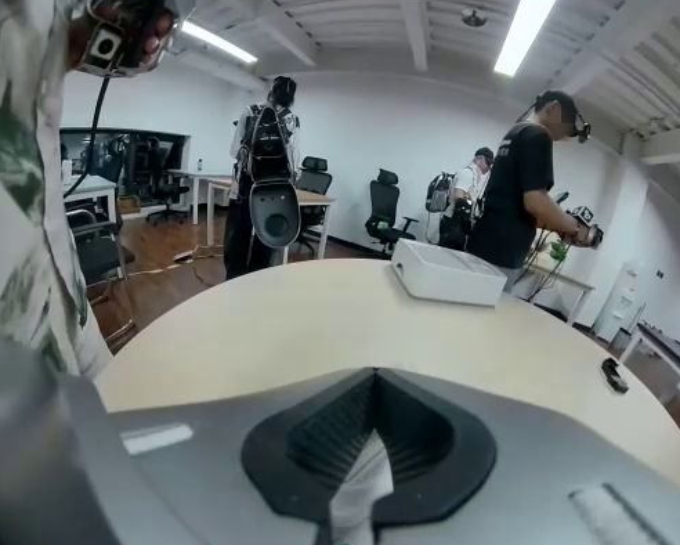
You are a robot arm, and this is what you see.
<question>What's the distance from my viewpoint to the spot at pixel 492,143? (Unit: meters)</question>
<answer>1.88m</answer>
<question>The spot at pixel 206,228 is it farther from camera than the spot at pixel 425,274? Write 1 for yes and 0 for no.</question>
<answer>1</answer>
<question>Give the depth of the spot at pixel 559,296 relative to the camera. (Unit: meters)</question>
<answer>1.91m</answer>
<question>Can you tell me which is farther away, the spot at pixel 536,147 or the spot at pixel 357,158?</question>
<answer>The spot at pixel 357,158</answer>
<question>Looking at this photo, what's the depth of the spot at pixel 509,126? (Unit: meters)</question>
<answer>1.70m</answer>
